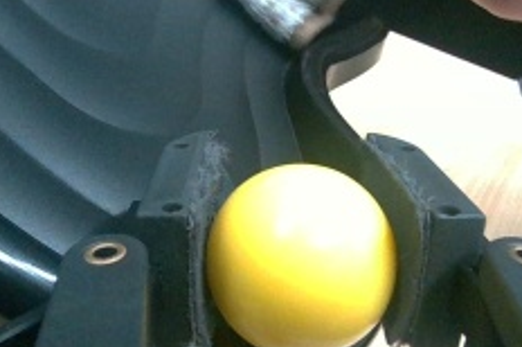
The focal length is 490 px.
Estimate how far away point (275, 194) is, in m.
0.078
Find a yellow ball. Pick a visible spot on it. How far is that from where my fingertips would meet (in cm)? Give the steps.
Where the fingertips would meet: at (284, 193), depth ≈ 11.4 cm
Yellow ball: at (300, 260), depth ≈ 7.1 cm
Forward = object depth - fingertip depth = 7.1 - 11.4 = -4.3 cm
Right of the fingertips ≈ -0.1 cm
Down from the fingertips ≈ 0.7 cm
Total distance = √(forward² + right² + down²) = √((-4.3)² + (-0.1)² + 0.7²) = 4.4 cm
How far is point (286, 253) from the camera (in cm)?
7.2
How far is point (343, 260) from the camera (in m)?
0.072
